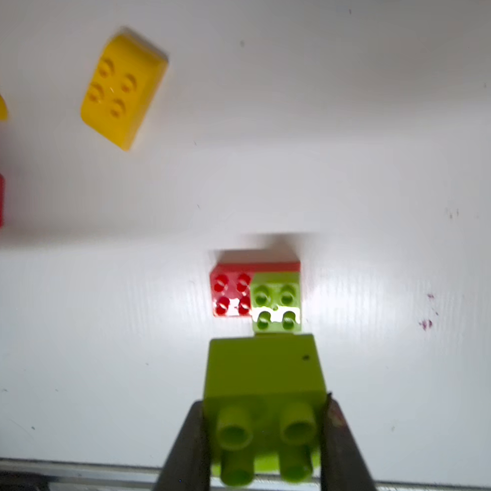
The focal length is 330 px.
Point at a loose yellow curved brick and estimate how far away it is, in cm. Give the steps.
Pixel: (122, 89)
Opposite edges: (100, 133), (145, 39)
Size in the image = √((145 − 100)² + (133 − 39)²) = 104 px
Real size ≈ 6.6 cm
Distance = focal length × real size / size in the image = 330 × 6.6 / 104 = 20.9 cm
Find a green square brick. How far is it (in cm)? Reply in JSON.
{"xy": [264, 370], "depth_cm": 8.9}
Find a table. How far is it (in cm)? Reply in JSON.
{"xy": [450, 97], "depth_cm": 21.1}
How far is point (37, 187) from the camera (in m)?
0.25
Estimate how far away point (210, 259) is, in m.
0.25
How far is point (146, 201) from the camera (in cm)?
24.5
